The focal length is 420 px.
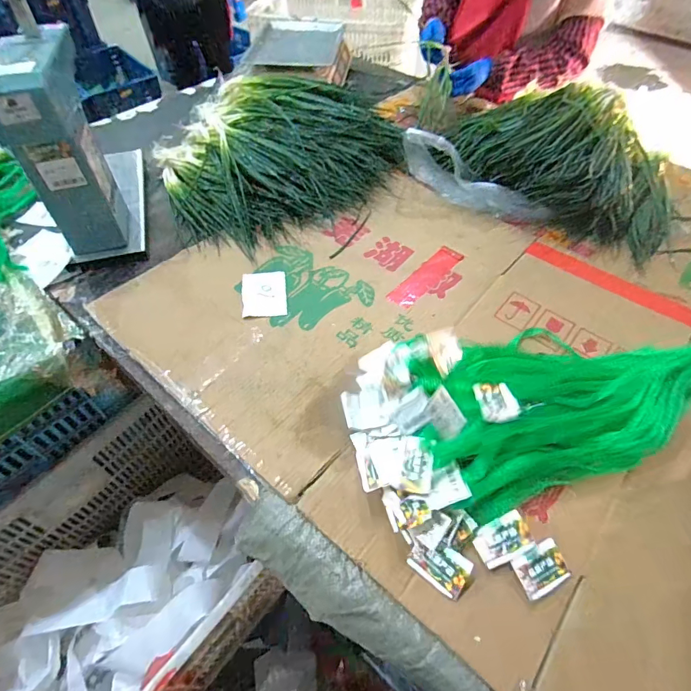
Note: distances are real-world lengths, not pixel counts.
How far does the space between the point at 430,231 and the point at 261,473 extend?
542 mm

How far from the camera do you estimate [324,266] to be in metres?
0.77

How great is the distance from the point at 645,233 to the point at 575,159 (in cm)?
19.3

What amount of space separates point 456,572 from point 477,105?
1213 mm

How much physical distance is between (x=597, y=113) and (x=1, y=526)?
1.38m

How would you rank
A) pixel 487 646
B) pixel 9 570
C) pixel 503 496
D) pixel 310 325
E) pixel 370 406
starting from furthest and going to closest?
pixel 9 570, pixel 310 325, pixel 370 406, pixel 503 496, pixel 487 646

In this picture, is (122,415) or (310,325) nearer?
(310,325)

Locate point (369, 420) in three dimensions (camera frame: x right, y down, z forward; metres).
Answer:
(0.031, 0.098, 0.554)

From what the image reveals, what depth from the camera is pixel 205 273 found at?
2.488 feet

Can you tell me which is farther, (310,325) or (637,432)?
(310,325)

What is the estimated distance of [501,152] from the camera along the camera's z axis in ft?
2.63

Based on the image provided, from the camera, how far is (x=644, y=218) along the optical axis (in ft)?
2.64

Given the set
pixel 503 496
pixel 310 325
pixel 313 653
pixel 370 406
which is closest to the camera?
pixel 503 496

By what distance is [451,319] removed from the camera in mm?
688

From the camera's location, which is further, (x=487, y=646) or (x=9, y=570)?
(x=9, y=570)

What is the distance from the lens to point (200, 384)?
61.5cm

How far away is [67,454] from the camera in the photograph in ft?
2.63

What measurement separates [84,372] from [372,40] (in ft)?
4.73

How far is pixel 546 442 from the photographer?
0.53 m

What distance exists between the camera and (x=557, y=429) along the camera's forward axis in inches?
20.94

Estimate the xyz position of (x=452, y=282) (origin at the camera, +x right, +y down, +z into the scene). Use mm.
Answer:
(186, -109, 734)

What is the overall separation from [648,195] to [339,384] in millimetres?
707

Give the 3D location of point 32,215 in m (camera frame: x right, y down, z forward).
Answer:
(-0.630, -0.262, 0.855)
